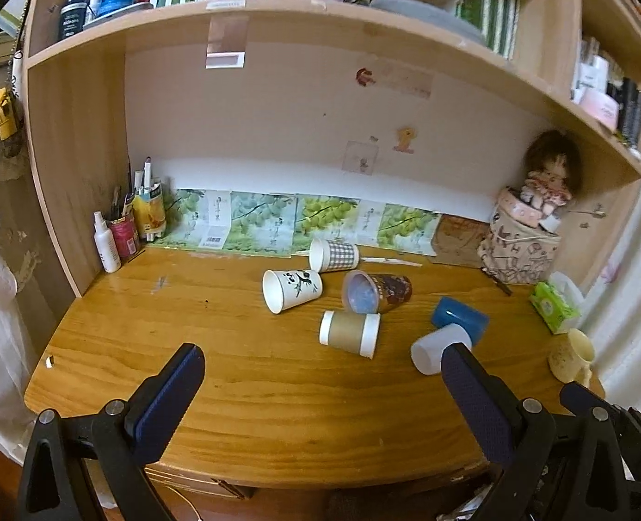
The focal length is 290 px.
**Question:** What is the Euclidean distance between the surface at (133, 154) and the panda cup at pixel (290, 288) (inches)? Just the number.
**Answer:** 19.6

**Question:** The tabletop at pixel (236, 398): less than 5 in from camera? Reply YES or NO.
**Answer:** NO

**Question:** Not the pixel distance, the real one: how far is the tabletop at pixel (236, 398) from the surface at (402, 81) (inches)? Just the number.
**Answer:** 24.8

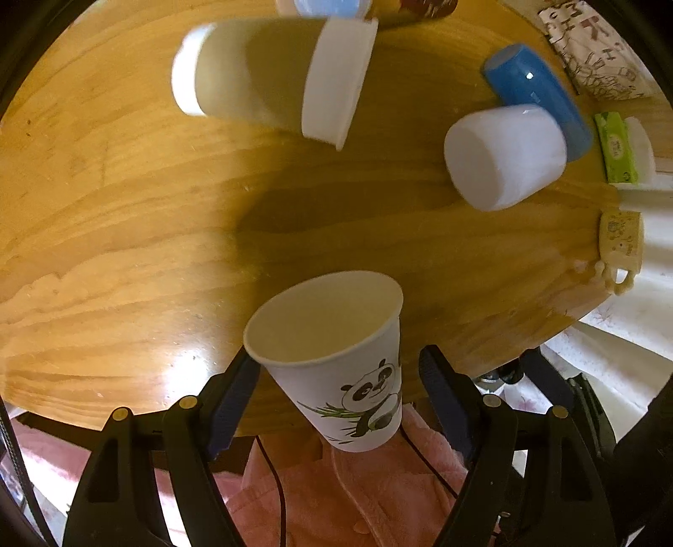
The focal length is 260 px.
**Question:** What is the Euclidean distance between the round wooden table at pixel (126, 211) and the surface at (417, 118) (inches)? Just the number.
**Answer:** 7.8

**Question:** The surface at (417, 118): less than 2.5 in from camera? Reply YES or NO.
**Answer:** NO

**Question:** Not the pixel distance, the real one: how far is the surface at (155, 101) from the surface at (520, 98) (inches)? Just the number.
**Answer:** 10.0

